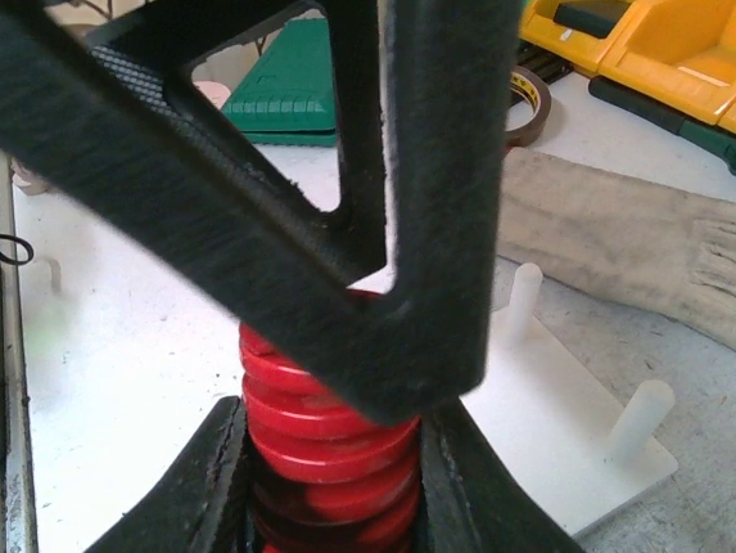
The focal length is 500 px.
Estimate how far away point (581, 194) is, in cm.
37.9
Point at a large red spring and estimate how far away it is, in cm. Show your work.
Pixel: (338, 488)
Edges: (253, 442), (416, 435)
Span in pixels = √((416 - 253)² + (442 - 435)²) = 163 px
True span ≈ 2.6 cm
Distance from the camera = focal length × true span / span in pixels = 500 × 2.6 / 163 = 8.0 cm
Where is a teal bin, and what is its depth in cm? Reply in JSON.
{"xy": [280, 106], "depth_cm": 47.4}
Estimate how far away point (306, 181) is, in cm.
45.8
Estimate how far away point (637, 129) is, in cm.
45.0
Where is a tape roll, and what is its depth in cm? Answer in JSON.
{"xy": [525, 82], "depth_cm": 46.8}
